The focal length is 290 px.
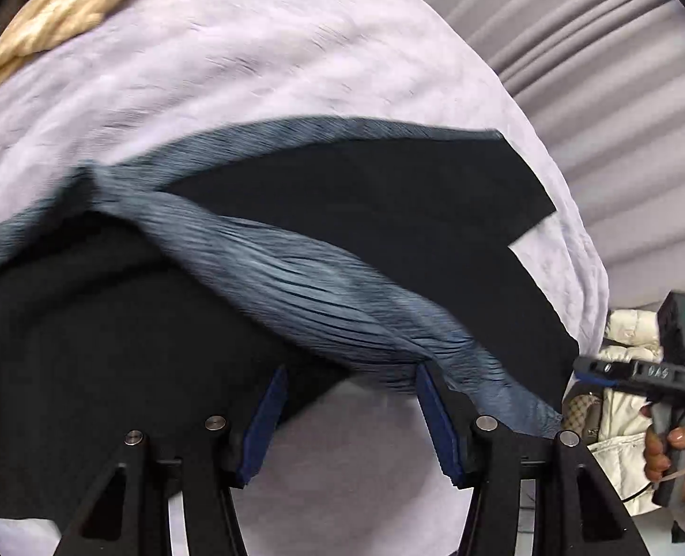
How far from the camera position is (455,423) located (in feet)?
0.25

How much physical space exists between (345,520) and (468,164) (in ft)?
0.99

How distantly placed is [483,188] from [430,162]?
0.07m

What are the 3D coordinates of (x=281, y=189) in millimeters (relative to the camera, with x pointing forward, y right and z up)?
(162, -35, 51)

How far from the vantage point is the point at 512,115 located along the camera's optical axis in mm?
374

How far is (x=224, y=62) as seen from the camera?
0.16m

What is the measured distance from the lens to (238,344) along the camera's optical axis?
0.431ft

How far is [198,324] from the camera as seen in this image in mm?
127

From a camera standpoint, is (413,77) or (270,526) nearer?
(270,526)

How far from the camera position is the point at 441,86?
0.28m

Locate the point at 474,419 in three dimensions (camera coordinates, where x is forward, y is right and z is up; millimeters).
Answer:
(77, 41, -44)

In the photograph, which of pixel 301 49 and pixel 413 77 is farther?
pixel 413 77

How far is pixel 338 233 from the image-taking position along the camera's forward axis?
0.530 feet

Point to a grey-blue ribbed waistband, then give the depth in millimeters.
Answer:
(302,290), 127 millimeters

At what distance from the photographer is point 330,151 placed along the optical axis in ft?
0.61

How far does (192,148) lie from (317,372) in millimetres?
151

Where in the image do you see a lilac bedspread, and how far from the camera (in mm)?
[254, 64], 177 mm

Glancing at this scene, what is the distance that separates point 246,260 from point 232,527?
104 mm

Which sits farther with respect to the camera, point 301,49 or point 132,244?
point 301,49

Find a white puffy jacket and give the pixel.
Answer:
(632, 422)

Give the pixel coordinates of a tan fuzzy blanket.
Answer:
(42, 21)
